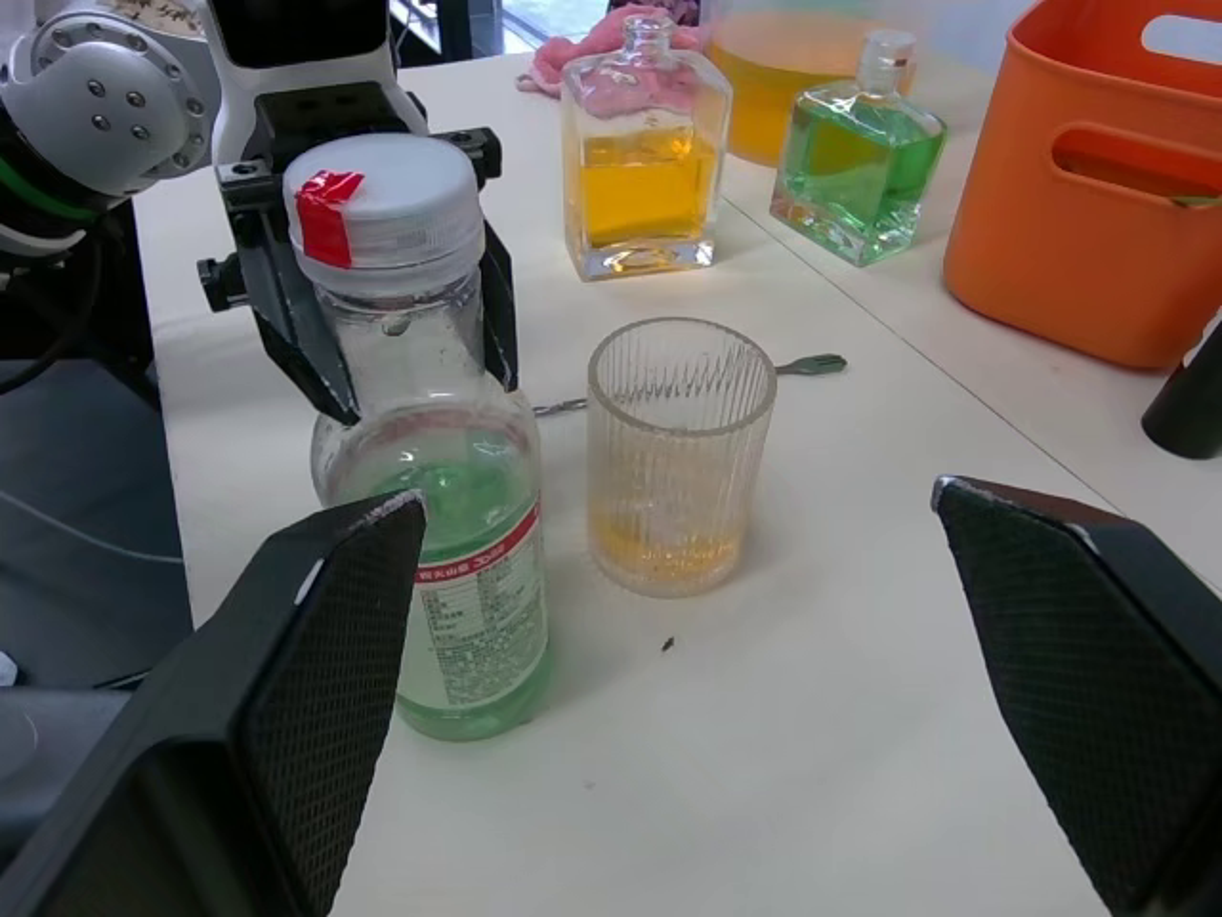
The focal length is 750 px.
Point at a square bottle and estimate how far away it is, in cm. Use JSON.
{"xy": [642, 176], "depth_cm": 44.6}
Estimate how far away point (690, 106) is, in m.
0.43
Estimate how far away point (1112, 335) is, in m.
0.41
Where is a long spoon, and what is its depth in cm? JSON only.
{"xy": [818, 365], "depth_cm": 42.6}
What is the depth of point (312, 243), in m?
0.14
